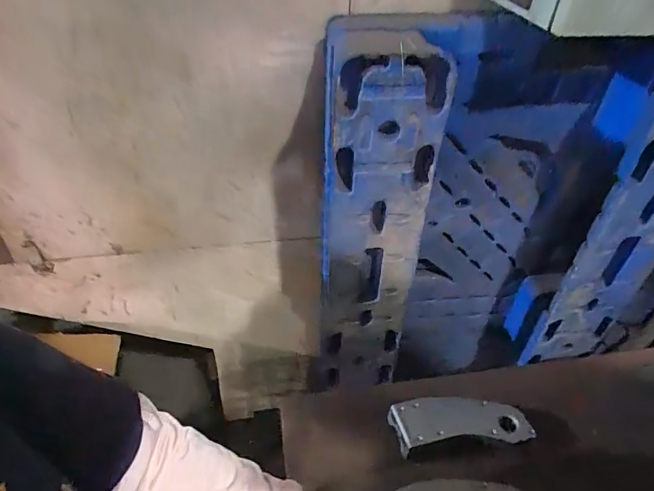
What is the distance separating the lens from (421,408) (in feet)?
1.995

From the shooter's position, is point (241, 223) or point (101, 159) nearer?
point (101, 159)

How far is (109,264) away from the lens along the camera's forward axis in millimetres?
848

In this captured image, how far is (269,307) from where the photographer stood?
3.397ft

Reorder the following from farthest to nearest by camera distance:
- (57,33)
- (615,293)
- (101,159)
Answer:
(615,293)
(101,159)
(57,33)

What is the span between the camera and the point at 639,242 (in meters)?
0.732

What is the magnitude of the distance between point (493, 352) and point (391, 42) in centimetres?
75.6

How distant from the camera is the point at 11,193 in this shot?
0.717 metres

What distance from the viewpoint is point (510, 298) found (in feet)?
3.188

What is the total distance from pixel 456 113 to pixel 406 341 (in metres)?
0.581

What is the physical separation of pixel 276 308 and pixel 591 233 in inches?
25.42

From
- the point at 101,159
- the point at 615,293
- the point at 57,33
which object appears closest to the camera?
the point at 57,33

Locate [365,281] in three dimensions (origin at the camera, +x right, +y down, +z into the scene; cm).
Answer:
(6.3, 6.0, 75.1)

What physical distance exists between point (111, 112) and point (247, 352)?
65.0cm

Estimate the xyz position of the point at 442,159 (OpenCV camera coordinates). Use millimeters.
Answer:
(188, -140, 736)

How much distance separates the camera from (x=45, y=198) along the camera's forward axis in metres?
0.745

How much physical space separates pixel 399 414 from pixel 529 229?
1.530ft

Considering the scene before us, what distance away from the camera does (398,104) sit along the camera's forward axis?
1.830ft

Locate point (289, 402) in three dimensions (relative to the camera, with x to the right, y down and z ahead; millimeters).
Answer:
(-102, 426, 1224)

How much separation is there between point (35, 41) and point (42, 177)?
0.728 ft

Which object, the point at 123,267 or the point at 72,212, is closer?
the point at 72,212

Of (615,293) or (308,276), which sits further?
(308,276)

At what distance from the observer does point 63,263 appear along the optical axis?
827mm
